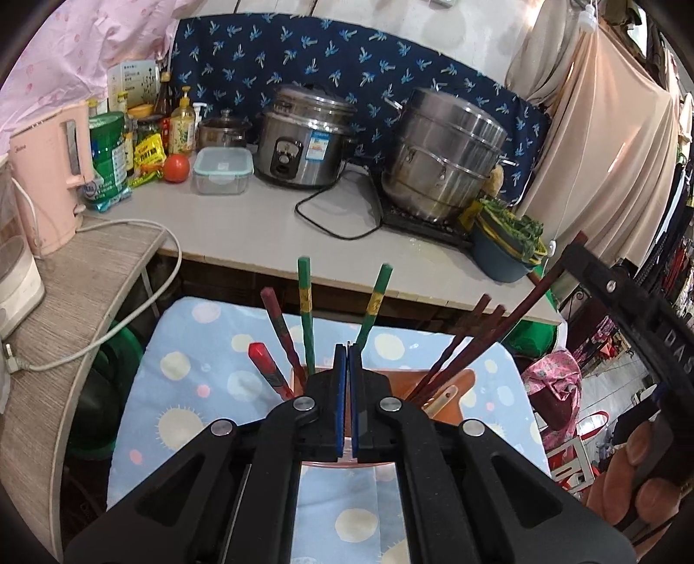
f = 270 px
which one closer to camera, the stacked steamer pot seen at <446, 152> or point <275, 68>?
stacked steamer pot seen at <446, 152>
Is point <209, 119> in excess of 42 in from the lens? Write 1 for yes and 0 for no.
0
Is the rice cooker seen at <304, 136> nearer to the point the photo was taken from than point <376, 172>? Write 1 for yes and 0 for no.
1
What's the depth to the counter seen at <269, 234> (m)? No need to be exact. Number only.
0.50
